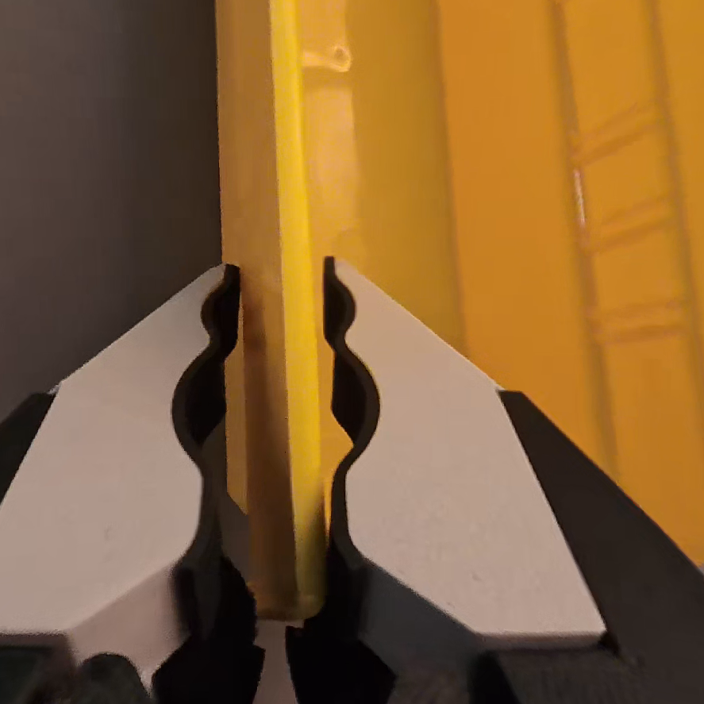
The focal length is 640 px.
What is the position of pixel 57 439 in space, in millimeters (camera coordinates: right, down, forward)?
(-41, 12, 84)

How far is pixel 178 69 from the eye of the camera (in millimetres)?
185

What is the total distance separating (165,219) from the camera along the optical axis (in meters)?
0.178

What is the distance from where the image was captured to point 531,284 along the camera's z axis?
0.613ft

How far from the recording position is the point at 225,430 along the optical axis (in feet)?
0.576

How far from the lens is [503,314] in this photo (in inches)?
7.69

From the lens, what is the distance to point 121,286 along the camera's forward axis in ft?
0.562

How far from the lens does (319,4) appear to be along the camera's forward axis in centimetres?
20.4

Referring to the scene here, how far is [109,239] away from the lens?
0.171 m

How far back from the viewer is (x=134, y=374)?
0.316 feet
